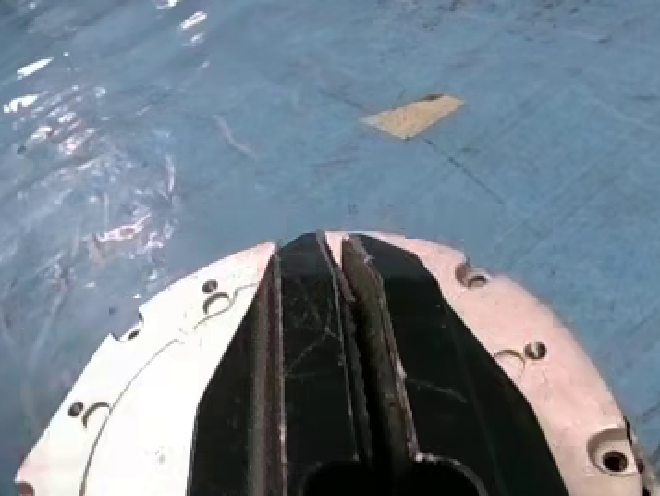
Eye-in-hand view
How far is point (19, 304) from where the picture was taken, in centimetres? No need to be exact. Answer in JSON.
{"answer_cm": 25}
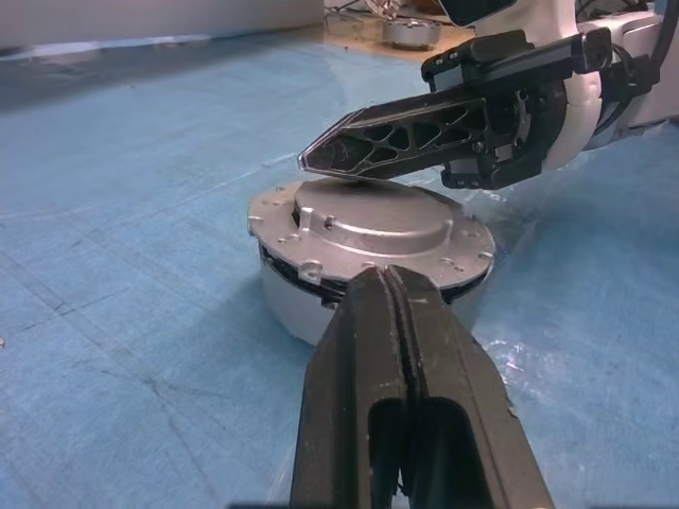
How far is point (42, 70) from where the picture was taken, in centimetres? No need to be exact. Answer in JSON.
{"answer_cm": 50}
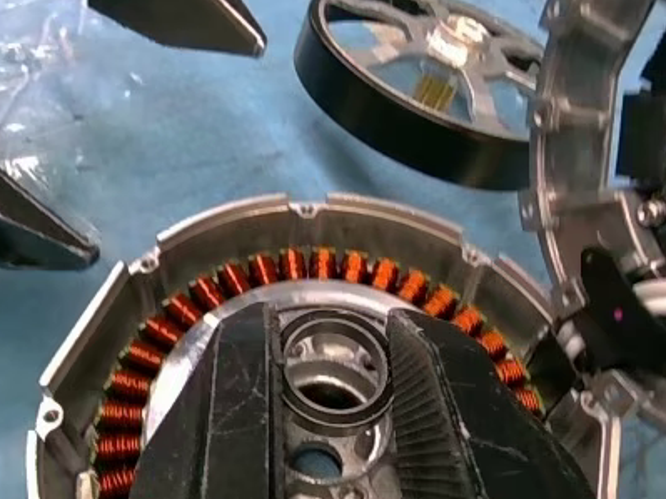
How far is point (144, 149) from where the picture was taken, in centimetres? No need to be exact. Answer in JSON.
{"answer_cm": 19}
